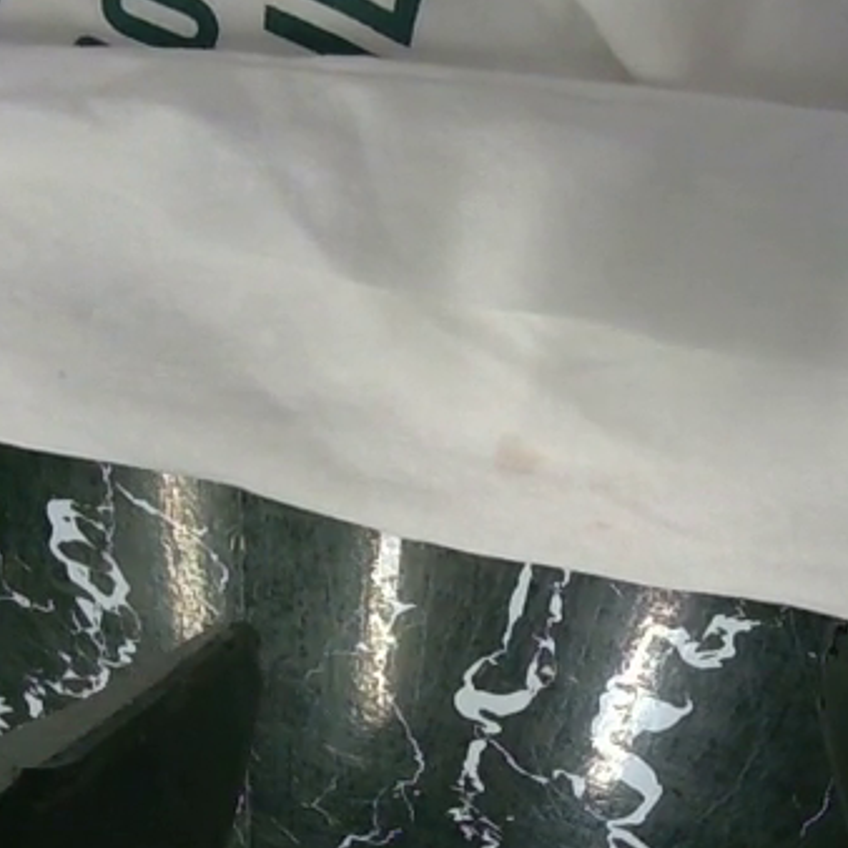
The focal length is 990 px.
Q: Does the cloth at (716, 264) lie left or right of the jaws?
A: right
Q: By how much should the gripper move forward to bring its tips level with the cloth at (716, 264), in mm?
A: 40 millimeters
